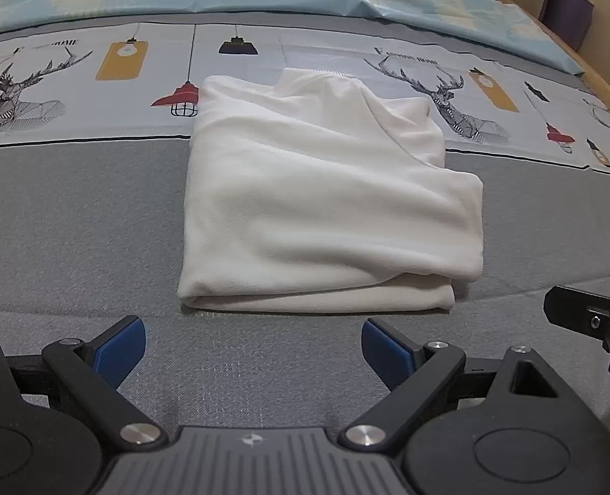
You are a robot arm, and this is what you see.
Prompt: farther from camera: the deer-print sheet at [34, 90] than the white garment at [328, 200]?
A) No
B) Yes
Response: B

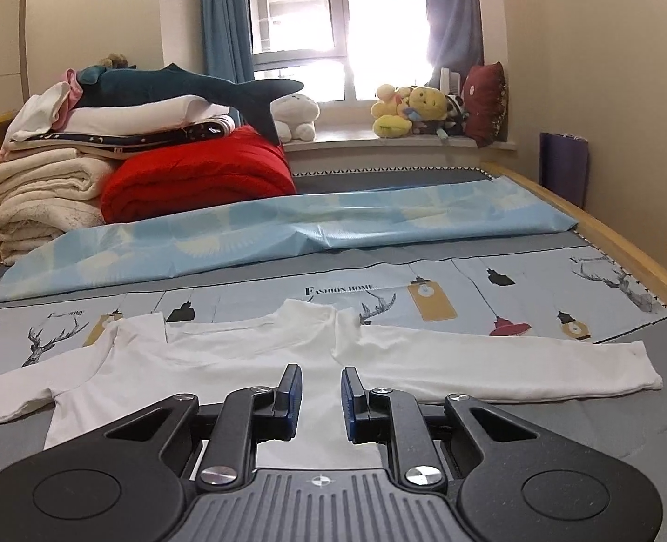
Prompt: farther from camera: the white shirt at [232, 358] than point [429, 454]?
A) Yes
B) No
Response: A

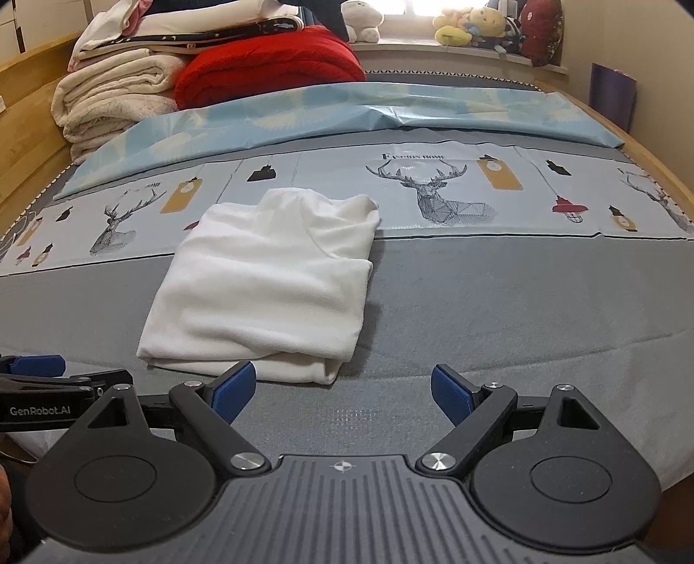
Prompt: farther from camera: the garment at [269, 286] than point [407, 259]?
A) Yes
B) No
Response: B

